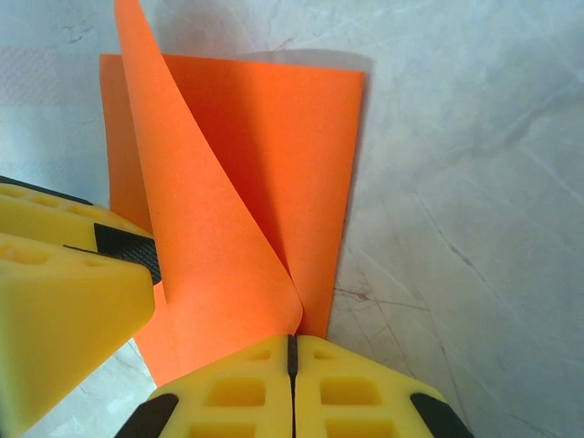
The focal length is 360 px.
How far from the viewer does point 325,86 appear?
7.2 cm

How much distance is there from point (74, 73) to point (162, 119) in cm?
6.6

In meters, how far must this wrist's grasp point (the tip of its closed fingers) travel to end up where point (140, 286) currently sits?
0.044

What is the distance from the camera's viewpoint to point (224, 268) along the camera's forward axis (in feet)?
0.311

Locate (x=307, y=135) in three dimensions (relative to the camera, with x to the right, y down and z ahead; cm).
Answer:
(0.4, -1.8, 7.6)

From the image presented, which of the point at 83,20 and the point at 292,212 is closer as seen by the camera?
the point at 292,212

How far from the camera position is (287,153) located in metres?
0.080

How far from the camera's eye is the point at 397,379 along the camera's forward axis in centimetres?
6.7

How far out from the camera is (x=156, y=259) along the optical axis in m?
0.120

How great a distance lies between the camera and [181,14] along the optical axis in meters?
0.092

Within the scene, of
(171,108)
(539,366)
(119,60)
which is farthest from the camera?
(119,60)

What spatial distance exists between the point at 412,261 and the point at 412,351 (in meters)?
0.021

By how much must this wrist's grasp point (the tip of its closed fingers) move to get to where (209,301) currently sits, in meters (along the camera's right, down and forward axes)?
(-0.023, -0.012, 0.008)

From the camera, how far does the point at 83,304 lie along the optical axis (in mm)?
80

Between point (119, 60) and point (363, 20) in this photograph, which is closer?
point (363, 20)

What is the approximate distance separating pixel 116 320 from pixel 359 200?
6.5 centimetres

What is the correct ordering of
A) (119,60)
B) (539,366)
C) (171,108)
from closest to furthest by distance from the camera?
(539,366) → (171,108) → (119,60)

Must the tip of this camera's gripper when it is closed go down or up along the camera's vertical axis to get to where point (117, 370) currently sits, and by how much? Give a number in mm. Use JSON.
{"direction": "down", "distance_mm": 36}

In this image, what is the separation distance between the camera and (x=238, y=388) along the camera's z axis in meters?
0.071

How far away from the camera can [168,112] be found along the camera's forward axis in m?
0.087

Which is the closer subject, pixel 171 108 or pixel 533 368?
pixel 533 368

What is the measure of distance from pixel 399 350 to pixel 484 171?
0.139ft

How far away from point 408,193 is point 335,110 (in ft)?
0.072

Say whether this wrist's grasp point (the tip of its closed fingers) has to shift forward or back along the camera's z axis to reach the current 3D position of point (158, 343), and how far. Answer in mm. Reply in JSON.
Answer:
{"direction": "forward", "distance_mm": 41}

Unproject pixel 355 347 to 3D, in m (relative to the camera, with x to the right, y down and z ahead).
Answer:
(0.016, 0.030, 0.085)

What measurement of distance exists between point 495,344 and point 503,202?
0.027 m

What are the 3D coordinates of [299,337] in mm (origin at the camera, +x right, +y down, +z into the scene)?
(3, 29, 88)
